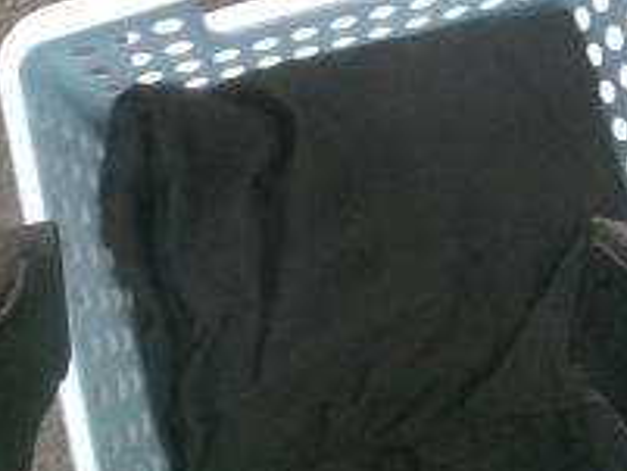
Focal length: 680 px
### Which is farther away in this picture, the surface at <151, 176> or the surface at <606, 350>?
The surface at <151, 176> lies farther out.

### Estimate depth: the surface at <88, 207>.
22.8 centimetres, roughly.

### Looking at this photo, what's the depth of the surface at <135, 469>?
21.4 centimetres, roughly.

